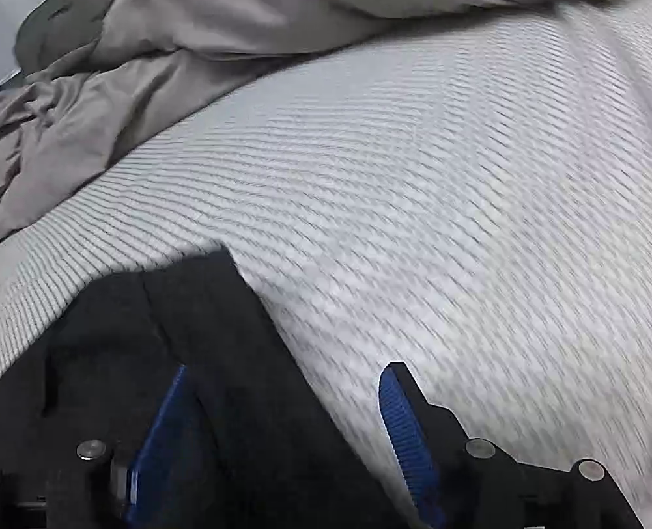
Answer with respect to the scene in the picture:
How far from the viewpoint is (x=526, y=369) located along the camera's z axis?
169mm

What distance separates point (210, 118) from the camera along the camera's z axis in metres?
0.475

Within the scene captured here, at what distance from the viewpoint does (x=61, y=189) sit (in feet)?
1.693

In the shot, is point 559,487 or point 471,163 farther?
point 471,163

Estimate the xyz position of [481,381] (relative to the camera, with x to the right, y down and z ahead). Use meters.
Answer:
(0.075, 0.054, 0.175)

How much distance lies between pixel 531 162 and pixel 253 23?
1.203ft

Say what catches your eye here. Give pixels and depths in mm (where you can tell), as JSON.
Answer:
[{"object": "mattress", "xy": [495, 215], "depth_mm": 229}, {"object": "pants", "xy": [202, 345]}]

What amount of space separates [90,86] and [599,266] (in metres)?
0.666

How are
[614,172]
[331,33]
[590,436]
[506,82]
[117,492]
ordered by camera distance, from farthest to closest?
[331,33] → [506,82] → [614,172] → [590,436] → [117,492]

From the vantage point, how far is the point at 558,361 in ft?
0.537

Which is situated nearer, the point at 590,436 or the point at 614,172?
the point at 590,436

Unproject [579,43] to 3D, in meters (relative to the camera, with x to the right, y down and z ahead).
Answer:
(0.250, -0.209, 0.285)

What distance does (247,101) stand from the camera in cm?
46.2

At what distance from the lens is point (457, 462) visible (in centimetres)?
7.5

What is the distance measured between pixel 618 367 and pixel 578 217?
95mm

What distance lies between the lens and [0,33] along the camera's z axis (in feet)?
4.198

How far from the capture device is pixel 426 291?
0.708 feet

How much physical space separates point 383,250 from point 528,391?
0.396 feet
